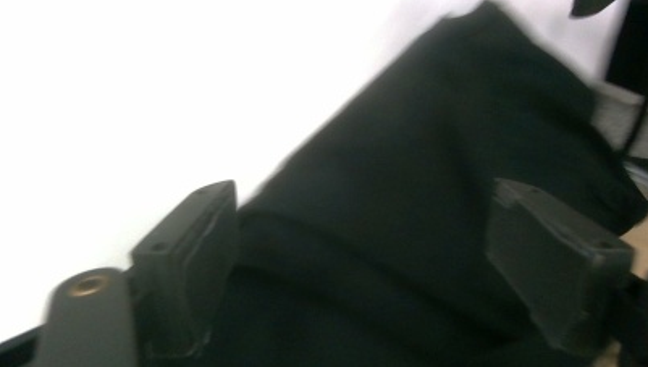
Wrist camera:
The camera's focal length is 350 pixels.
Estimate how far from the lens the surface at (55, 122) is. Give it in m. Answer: Approx. 0.211 metres.
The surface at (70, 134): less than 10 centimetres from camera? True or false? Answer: False.
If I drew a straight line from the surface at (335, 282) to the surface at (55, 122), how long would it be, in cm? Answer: Approx. 19.2 centimetres.
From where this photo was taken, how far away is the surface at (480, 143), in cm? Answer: Approx. 27.2 centimetres.
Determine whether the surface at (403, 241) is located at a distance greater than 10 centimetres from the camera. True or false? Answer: True.
